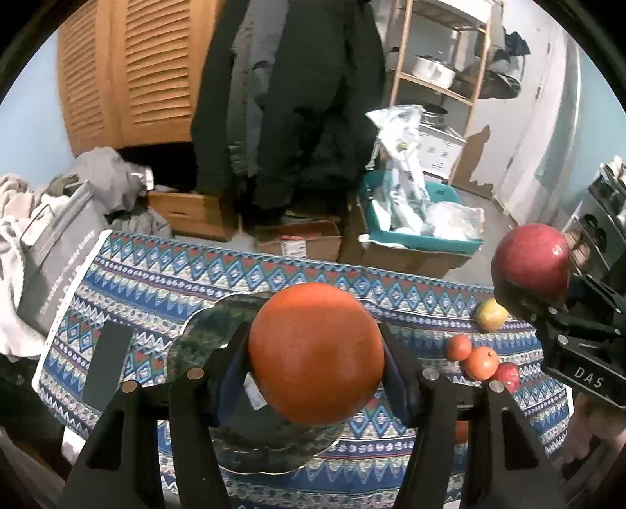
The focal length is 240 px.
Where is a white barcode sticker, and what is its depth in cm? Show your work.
Location: (292, 248)
Edges: (281, 249), (305, 249)
Apparent size = 305 - 281 = 24 px
Real size ≈ 7.6 cm
Depth = focal length × real size / apparent size = 240 × 7.6 / 24 = 76.0 cm
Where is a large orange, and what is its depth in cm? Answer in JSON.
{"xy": [316, 343], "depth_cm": 8.0}
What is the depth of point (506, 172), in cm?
133.9
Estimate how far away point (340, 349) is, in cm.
8.0
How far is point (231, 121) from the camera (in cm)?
46.6
